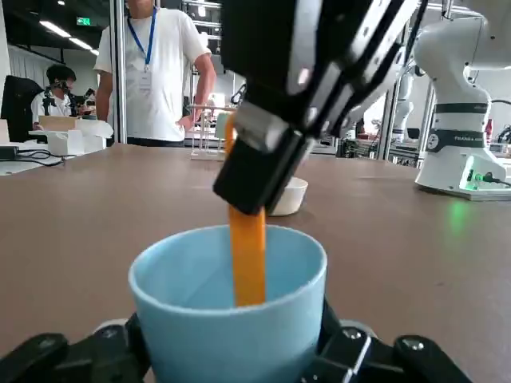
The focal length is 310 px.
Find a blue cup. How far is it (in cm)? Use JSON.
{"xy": [227, 319], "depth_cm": 8.3}
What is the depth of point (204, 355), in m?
0.088
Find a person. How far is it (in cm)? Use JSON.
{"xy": [156, 72], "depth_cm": 146.3}
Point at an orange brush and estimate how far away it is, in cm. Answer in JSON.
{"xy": [247, 255], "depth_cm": 13.2}
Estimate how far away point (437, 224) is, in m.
0.479
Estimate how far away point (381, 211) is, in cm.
53.1
